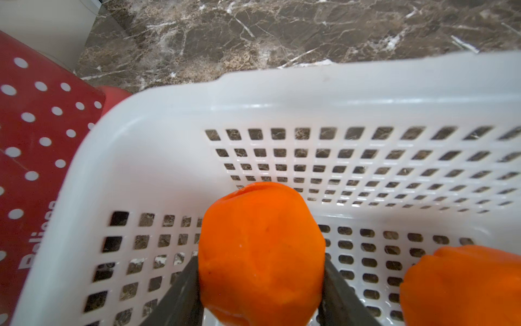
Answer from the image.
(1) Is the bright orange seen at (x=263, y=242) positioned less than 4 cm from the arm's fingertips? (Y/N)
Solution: Y
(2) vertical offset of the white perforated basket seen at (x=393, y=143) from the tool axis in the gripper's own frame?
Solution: up: 6.1 cm
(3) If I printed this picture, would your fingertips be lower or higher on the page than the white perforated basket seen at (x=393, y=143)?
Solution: lower
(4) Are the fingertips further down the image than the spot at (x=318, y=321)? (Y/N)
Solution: N
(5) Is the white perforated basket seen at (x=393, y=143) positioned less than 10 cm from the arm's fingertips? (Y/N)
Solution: Y
